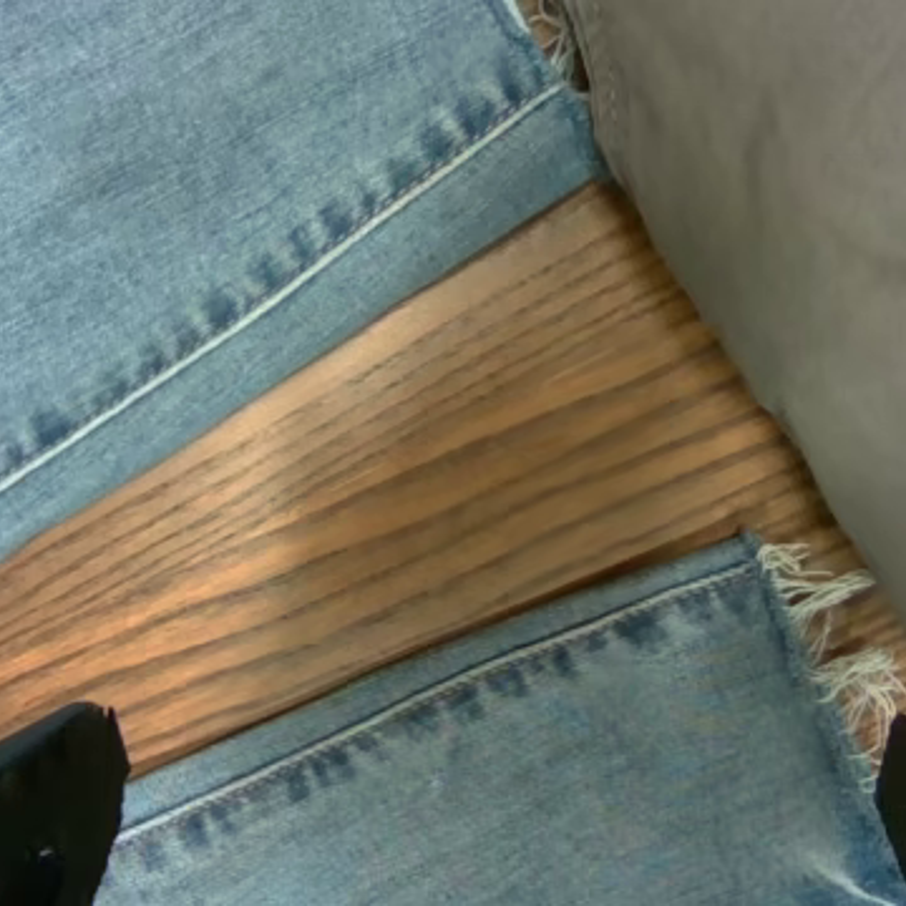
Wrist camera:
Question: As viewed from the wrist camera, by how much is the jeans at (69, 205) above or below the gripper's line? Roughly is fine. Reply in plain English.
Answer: Looks like 5 cm up.

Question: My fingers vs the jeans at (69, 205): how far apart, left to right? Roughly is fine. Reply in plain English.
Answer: It comes to 10 cm to the left.

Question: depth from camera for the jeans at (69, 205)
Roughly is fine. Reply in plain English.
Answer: Close to 18 cm.

